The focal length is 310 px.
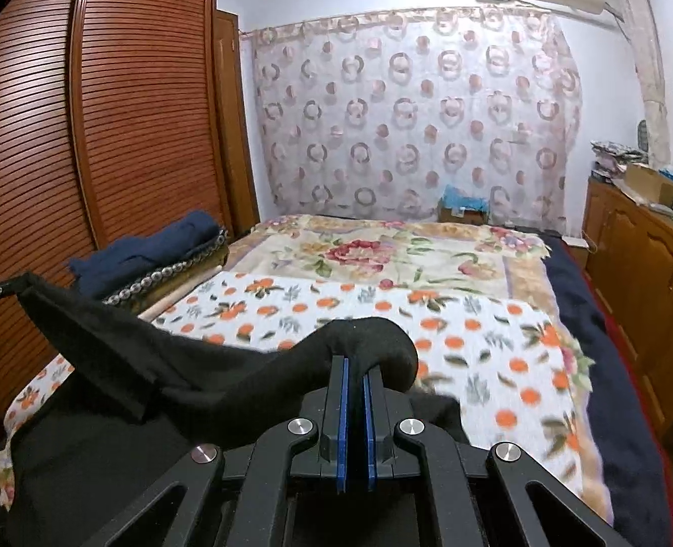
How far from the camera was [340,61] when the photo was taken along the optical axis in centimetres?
170.7

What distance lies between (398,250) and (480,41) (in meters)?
1.498

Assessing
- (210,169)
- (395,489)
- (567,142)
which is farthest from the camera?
(567,142)

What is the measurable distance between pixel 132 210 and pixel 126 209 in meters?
0.024

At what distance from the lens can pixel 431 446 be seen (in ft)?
0.212

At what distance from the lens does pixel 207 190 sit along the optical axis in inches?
47.93

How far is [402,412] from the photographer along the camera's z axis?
8.1cm

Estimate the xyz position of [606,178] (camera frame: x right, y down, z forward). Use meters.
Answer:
(1.581, -0.594, 1.258)

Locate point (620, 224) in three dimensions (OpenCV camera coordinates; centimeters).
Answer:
(148.3, -28.4, 111.0)

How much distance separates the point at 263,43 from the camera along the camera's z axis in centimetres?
177.0

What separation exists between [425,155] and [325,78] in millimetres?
847

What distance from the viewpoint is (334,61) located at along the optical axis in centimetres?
171.7

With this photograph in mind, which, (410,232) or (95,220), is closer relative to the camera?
(95,220)

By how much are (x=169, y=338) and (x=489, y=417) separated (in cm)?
23.4

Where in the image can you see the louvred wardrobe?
[54,135]

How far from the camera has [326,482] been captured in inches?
2.32

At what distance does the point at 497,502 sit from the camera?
48mm

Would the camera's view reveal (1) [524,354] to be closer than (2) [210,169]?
Yes
